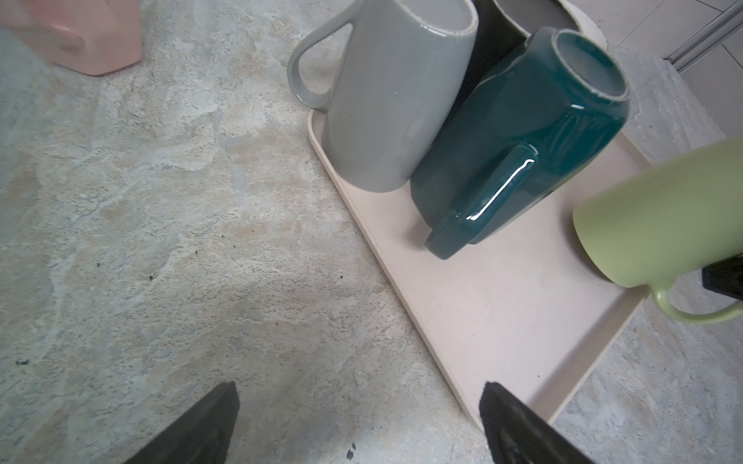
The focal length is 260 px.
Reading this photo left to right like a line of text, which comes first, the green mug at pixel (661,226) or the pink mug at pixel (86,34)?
The pink mug
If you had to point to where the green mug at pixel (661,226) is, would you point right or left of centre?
Right
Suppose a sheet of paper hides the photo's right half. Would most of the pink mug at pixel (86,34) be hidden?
No
